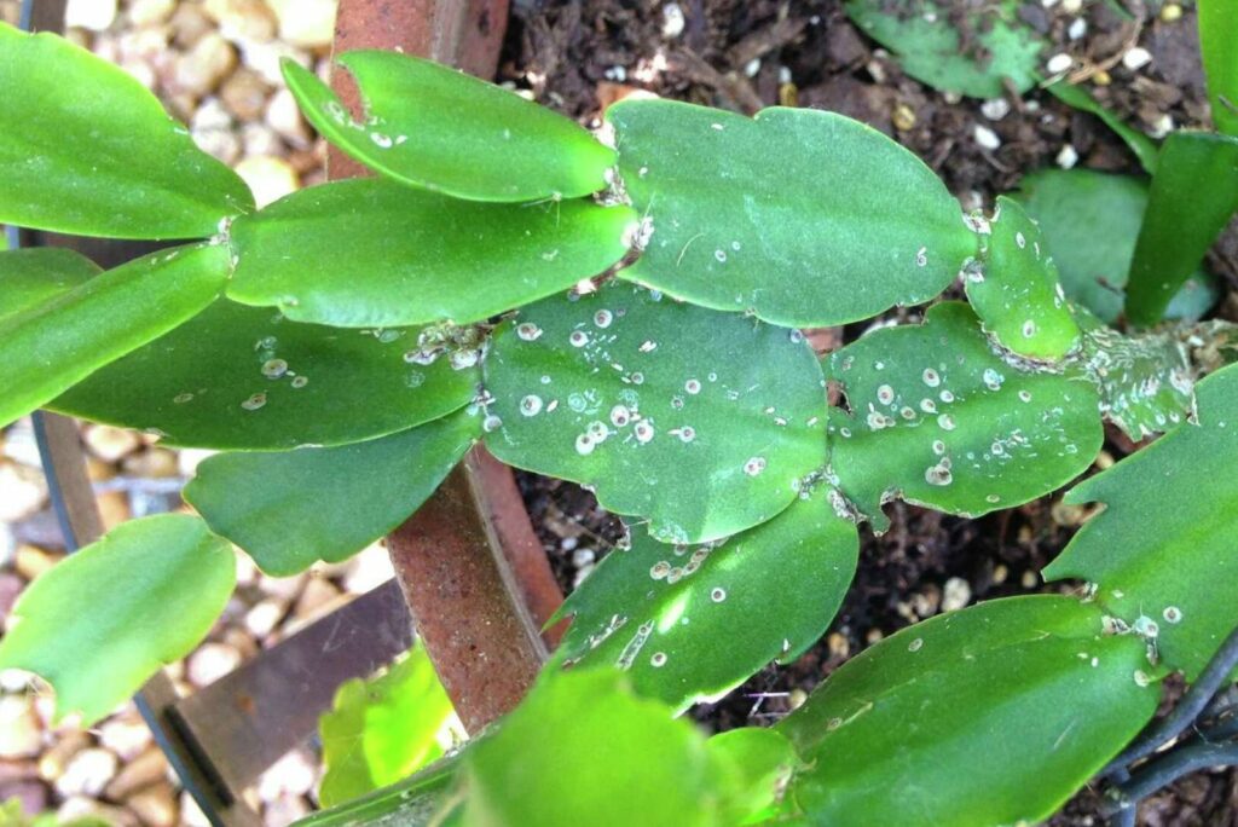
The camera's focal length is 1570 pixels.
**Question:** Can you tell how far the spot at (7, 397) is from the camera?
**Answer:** From the lens, the spot at (7, 397) is about 16.6 centimetres away.

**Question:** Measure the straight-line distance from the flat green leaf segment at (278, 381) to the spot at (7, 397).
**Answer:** The straight-line distance between the flat green leaf segment at (278, 381) and the spot at (7, 397) is 3.5 centimetres.

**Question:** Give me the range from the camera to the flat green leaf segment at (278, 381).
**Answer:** The range from the camera to the flat green leaf segment at (278, 381) is 19.2 centimetres.

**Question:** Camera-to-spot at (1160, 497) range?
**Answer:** From where the picture was taken, the spot at (1160, 497) is about 19.4 centimetres away.

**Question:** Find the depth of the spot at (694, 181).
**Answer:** Looking through the camera, the spot at (694, 181) is about 19.1 centimetres away.

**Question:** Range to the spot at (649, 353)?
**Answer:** The camera sees the spot at (649, 353) at a depth of 19.9 centimetres.

